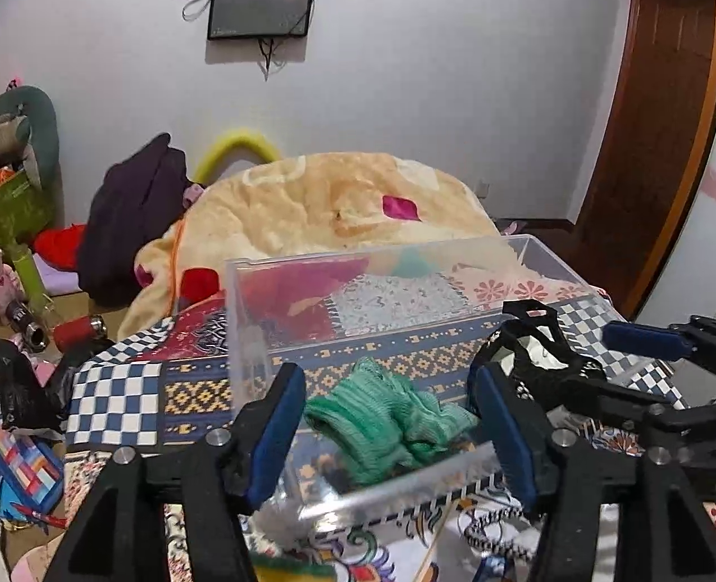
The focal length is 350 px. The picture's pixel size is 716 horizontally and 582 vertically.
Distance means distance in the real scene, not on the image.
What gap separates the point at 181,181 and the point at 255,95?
2.354ft

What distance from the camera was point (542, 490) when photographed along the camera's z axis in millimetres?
59

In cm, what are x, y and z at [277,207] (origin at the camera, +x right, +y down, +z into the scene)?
(-17.1, -17.3, 69.5)

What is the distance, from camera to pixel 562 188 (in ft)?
6.447

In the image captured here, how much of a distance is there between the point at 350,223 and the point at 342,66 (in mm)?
988

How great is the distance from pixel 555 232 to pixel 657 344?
236.6 centimetres

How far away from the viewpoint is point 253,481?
2.69 inches

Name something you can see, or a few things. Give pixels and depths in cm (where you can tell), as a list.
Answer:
- beige plush blanket (334, 201): 71.9 cm
- black-and-white braided cord (496, 531)
- crumpled green knit cloth (393, 426): 15.8 cm
- clear plastic bin (258, 312)
- patterned bedspread (115, 396): 20.5 cm

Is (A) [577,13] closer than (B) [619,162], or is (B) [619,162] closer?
(A) [577,13]

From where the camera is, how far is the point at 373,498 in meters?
0.112

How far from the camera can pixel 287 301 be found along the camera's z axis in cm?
24.2

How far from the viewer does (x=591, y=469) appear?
5.7 cm

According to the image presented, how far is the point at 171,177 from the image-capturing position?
711 mm

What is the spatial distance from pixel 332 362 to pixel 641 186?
86.32 inches

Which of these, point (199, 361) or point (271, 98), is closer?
point (199, 361)

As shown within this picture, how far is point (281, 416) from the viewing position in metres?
0.093

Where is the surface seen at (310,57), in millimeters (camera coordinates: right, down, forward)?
(-219, -954, 1180)

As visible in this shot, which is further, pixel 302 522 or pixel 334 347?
pixel 334 347
